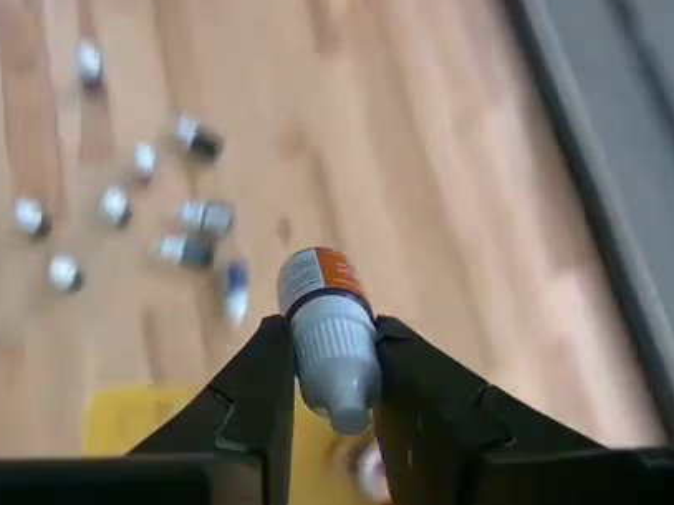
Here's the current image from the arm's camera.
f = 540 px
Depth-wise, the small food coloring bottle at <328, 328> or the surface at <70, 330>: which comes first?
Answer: The small food coloring bottle at <328, 328>.
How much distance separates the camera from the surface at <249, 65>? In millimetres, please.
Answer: 491 mm.
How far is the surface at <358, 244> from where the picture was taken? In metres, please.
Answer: 0.465 m.
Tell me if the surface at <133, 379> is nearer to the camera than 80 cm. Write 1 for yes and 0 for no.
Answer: 1
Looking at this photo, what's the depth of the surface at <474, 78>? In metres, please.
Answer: 0.541 m.
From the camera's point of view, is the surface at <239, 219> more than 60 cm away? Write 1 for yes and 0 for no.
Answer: 0
